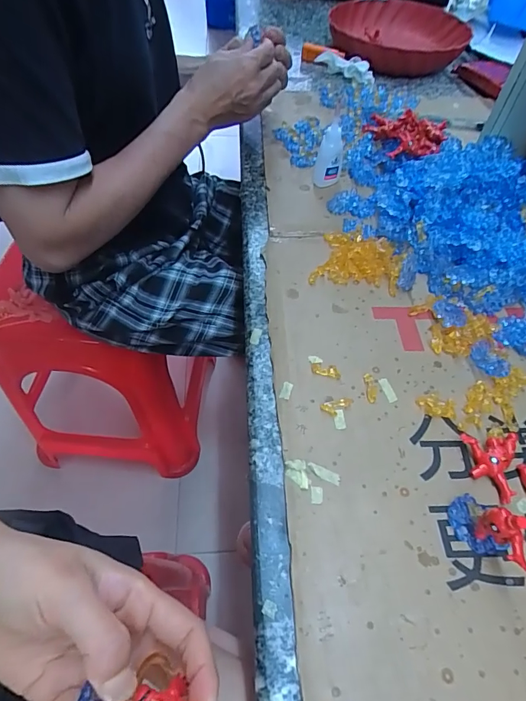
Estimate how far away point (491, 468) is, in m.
0.278
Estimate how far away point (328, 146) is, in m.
0.441
